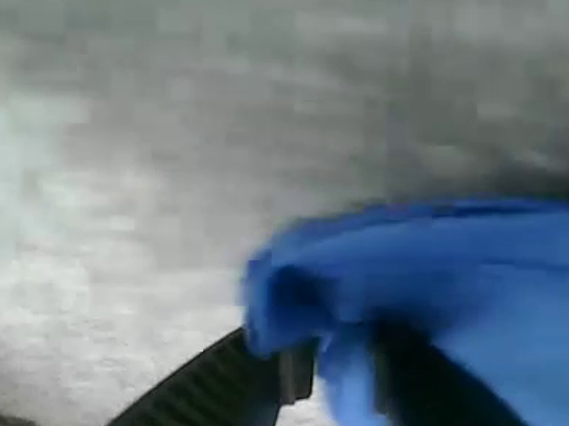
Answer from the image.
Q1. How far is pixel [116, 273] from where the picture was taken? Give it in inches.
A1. Close to 5.3in.

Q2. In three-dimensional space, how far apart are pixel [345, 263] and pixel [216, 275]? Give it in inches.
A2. Straight line: 1.2in.

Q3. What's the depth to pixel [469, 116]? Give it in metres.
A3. Close to 0.090m.

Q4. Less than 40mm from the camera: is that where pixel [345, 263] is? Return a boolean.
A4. False

